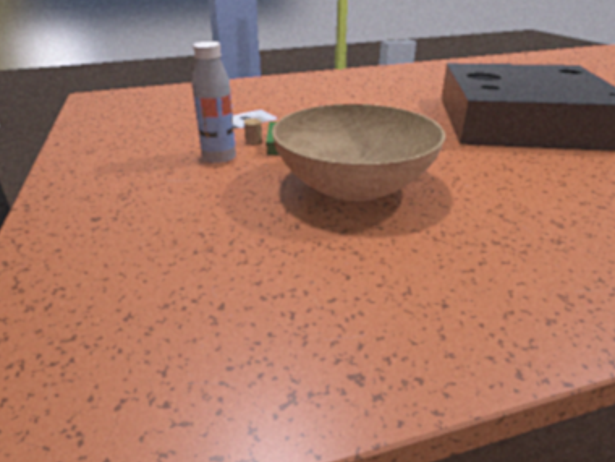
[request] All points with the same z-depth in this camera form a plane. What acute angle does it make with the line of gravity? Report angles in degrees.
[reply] 33 deg
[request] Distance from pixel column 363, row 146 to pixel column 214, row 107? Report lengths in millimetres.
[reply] 186 mm
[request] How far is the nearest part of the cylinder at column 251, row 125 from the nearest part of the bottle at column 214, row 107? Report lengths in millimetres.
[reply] 27 mm
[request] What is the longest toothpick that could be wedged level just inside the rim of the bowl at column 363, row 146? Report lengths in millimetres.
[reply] 174 mm
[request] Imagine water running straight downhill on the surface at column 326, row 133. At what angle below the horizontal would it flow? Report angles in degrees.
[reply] 54 deg
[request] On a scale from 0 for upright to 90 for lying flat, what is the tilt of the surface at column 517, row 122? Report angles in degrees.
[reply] 0 deg
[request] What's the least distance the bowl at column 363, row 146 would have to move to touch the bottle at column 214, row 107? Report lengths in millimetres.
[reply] 76 mm
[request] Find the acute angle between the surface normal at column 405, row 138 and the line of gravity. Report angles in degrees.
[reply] 57 deg
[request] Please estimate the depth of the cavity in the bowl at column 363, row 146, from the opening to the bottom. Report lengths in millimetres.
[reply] 63 mm
